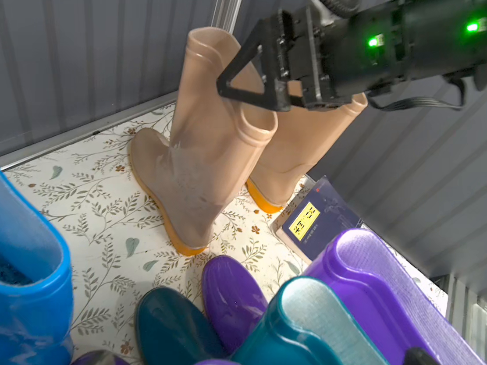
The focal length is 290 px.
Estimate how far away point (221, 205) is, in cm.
35.2
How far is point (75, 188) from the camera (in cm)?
45.4
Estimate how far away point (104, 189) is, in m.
0.470
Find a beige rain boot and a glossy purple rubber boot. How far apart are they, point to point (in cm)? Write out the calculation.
Beige rain boot: at (190, 169), depth: about 36.8 cm
Glossy purple rubber boot: at (234, 299), depth: about 39.5 cm
Difference across the image: about 16.9 cm
Depth difference = 39.5 - 36.8 = 2.7 cm
Total distance = sqrt(difference across the image^2 + depth difference^2) = sqrt(16.9^2 + 2.7^2) = 17.1 cm
